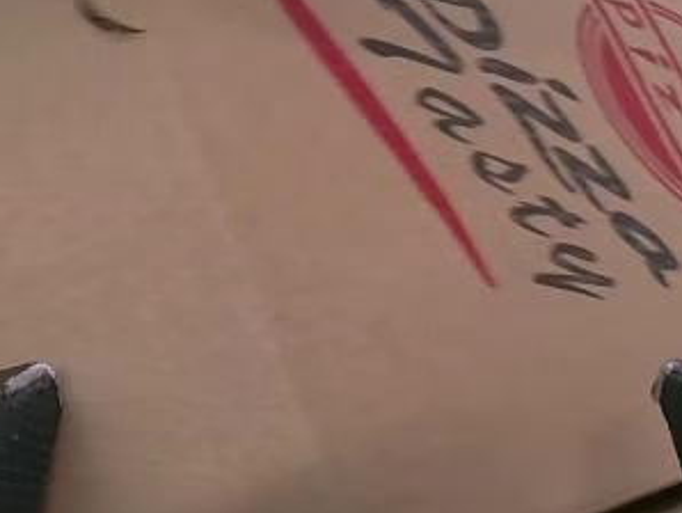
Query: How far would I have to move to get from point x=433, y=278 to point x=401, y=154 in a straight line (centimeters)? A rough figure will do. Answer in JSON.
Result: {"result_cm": 2}
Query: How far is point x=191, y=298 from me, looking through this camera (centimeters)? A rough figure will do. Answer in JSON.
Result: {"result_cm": 11}
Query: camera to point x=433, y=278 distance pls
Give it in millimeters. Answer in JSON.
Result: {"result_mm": 122}
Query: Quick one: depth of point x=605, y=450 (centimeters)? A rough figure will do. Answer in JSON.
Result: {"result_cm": 12}
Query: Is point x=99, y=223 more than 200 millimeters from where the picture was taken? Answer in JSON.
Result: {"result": false}
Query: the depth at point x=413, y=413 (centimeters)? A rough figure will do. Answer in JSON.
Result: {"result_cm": 11}
